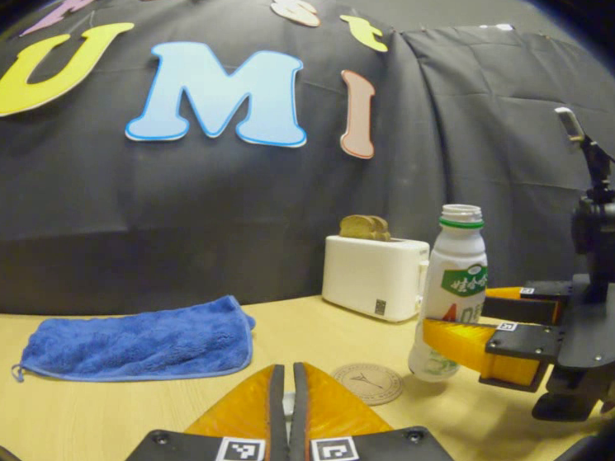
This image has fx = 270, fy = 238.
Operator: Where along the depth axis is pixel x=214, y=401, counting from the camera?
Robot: 22.8 cm.
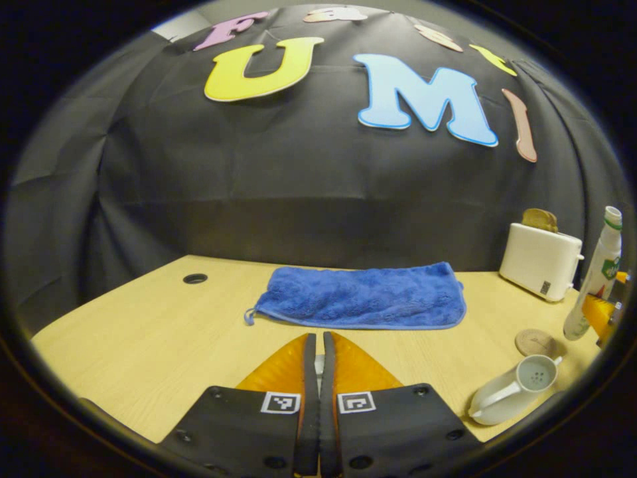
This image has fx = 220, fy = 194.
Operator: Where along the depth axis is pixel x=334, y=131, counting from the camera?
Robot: 44.7 cm.
